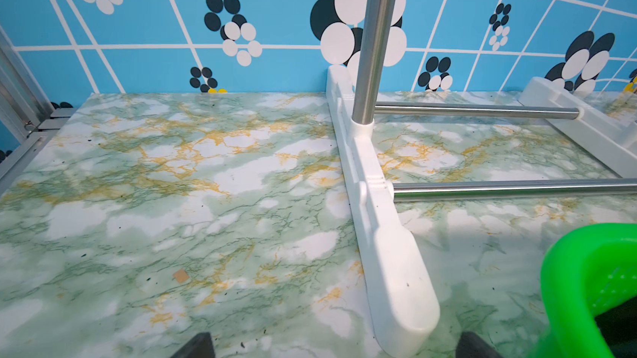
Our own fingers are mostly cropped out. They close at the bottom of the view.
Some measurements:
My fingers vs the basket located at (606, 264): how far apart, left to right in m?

Just about 0.154 m to the right.

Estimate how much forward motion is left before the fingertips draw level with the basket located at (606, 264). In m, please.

Estimated 0.049 m.

